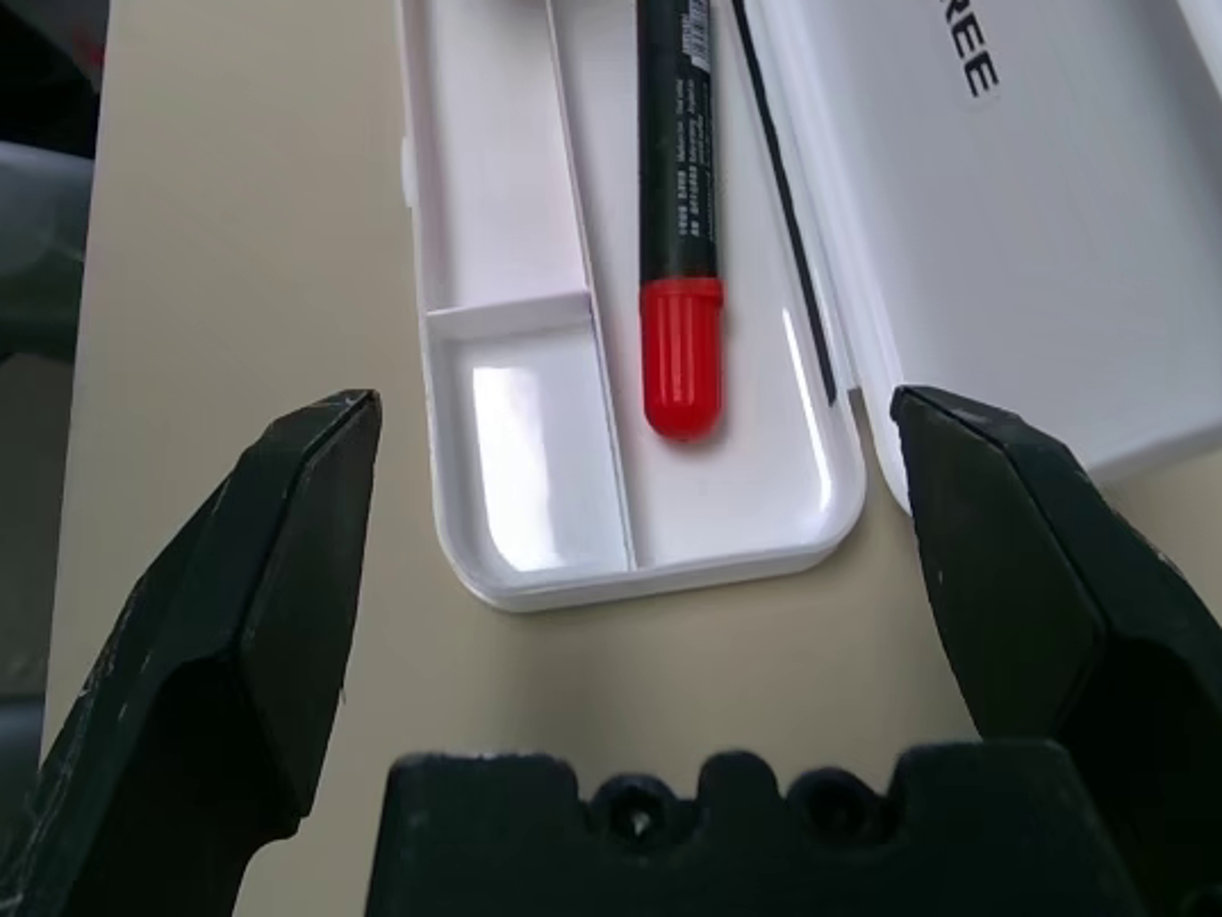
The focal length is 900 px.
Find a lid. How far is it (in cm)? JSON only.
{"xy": [1045, 142], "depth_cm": 13.8}
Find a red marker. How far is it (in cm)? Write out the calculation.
Position in the image: (681, 296)
Edges: (641, 192), (714, 191)
Apparent size = √((714 − 641)² + (192 − 191)²) = 73 px
True size ≈ 1.6 cm
Depth = focal length × true size / apparent size = 900 × 1.6 / 73 = 19.7 cm
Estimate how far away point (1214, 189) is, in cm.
11.1
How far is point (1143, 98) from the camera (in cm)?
12.1
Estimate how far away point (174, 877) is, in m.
0.071
